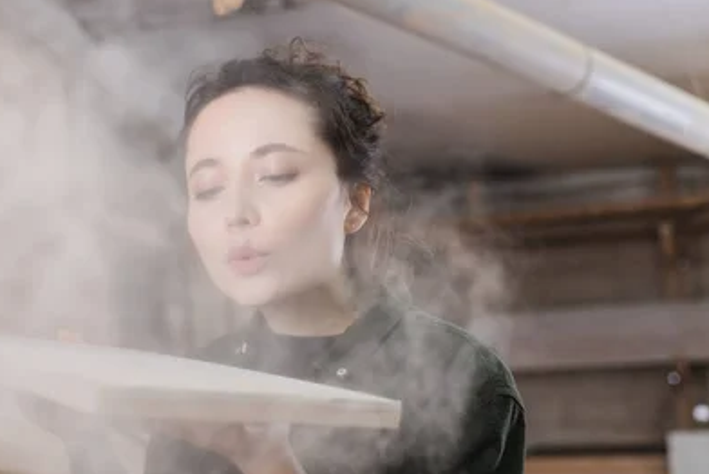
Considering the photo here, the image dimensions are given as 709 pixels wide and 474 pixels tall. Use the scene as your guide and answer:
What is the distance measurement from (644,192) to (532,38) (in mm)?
4111

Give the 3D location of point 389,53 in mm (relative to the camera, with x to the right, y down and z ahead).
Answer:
(160, -834, 4717)

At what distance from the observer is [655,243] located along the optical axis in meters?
7.10

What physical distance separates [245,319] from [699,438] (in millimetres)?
5106

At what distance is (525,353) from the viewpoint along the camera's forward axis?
263 inches

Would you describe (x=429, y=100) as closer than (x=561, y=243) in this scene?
Yes

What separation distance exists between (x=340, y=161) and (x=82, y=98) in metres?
1.26

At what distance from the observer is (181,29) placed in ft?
13.1

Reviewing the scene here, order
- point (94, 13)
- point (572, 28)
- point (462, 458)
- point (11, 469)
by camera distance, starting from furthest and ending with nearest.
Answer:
point (572, 28) → point (94, 13) → point (11, 469) → point (462, 458)

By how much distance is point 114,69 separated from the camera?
2.64 metres

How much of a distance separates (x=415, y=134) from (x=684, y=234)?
2.59m

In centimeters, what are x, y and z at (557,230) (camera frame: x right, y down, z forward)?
(133, -4, 689)

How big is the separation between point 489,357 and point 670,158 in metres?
5.92

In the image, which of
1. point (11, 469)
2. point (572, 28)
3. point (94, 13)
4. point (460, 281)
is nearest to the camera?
point (460, 281)

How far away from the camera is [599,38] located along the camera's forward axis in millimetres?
4836

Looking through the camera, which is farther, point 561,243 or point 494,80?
point 561,243

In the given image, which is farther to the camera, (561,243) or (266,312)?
(561,243)

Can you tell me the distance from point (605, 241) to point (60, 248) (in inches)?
215

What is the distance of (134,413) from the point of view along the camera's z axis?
0.76m

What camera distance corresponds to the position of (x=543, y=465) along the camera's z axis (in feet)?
19.7

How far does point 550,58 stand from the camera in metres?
3.06

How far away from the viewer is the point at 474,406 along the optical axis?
3.65ft

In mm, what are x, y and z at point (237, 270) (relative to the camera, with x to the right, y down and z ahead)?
(-129, 37, 1142)
